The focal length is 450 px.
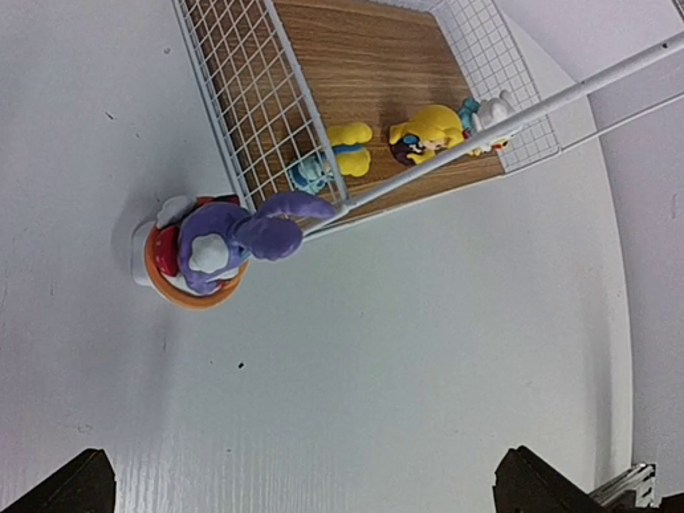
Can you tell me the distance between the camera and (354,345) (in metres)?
0.29

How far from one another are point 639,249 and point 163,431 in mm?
805

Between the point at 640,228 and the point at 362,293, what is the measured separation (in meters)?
0.67

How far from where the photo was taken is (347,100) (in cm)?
31.6

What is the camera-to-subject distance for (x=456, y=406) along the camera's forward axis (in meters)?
0.34

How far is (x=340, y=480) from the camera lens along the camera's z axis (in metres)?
0.26

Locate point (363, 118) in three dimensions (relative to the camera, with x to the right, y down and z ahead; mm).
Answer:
(17, -101, 322)

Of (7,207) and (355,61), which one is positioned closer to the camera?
(7,207)

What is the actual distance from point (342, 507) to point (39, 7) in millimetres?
360

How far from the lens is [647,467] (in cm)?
59.4

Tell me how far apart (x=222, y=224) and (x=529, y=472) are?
5.19 inches

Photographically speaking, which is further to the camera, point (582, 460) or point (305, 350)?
point (582, 460)

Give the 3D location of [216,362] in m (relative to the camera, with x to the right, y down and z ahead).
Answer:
(-0.065, 0.056, 0.228)

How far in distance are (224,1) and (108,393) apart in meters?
0.25

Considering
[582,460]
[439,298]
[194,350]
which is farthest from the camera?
[582,460]

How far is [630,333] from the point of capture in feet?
2.16

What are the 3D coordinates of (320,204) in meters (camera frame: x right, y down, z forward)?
(-0.008, -0.018, 0.159)

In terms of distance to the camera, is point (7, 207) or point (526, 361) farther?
point (526, 361)

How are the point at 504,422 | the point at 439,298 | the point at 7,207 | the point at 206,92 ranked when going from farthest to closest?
the point at 504,422 > the point at 439,298 > the point at 206,92 > the point at 7,207

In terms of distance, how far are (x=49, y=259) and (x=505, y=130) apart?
20.3 cm

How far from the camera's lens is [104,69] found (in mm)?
219

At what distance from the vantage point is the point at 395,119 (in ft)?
1.13

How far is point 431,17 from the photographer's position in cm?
43.7
